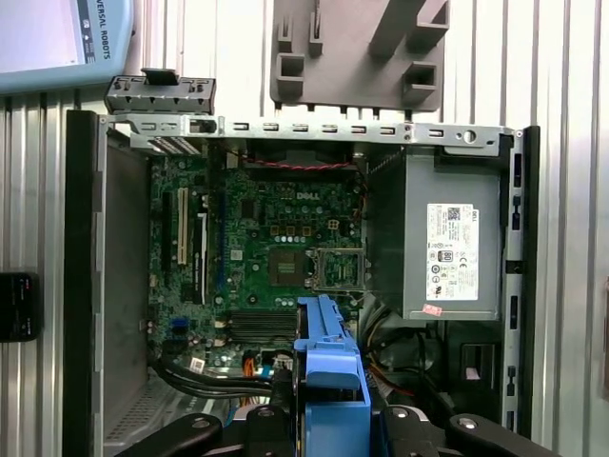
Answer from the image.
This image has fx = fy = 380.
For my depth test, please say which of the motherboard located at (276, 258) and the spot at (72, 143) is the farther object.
the motherboard located at (276, 258)
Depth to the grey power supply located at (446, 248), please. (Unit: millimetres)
about 302 millimetres
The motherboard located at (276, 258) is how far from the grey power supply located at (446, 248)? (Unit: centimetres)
about 19.9 centimetres
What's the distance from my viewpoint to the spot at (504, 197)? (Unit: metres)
about 0.297 metres
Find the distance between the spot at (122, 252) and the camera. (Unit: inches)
about 14.2 inches
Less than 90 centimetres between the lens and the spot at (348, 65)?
yes
